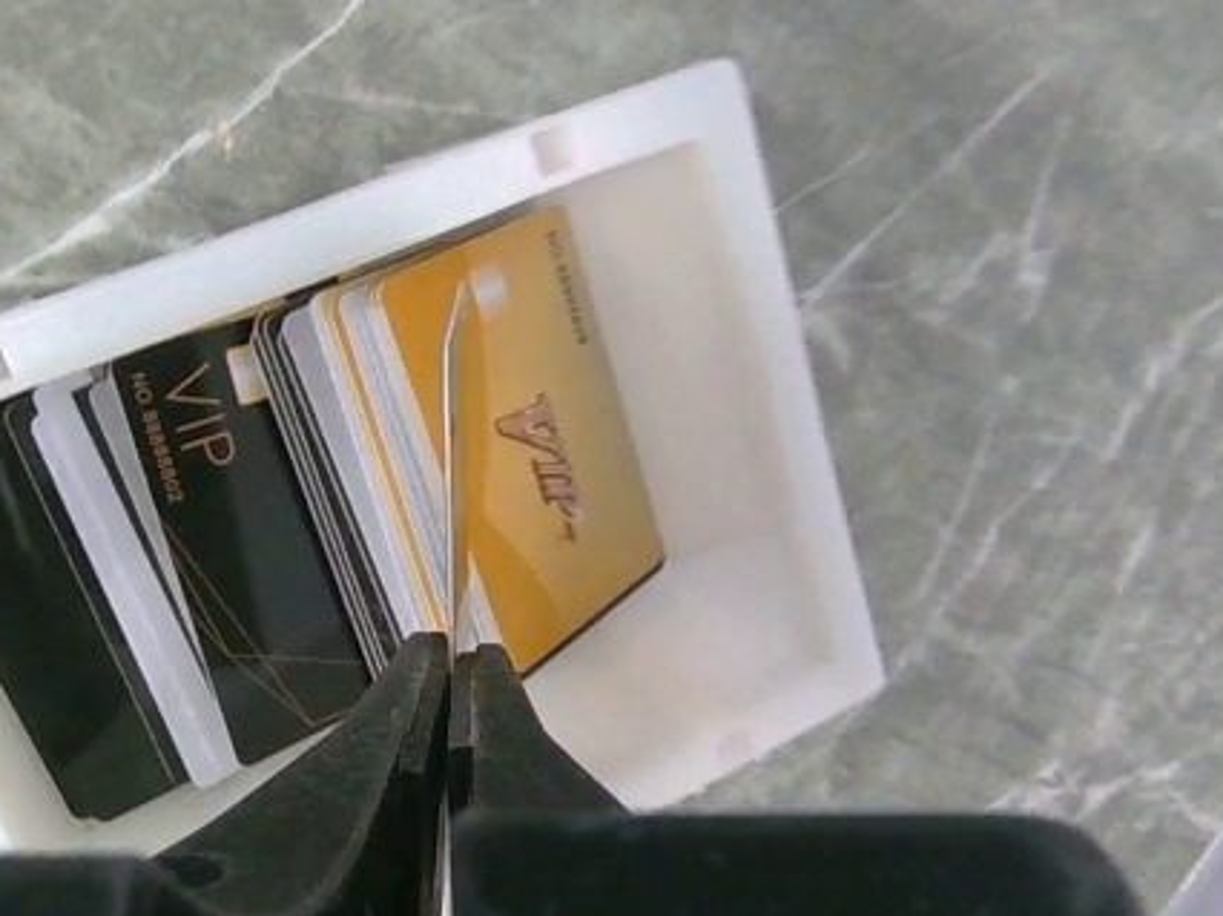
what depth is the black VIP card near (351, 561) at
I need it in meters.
0.229 m
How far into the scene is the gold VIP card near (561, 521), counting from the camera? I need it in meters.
0.241 m
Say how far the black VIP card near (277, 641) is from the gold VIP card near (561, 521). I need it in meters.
0.064 m
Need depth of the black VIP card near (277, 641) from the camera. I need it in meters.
0.230 m
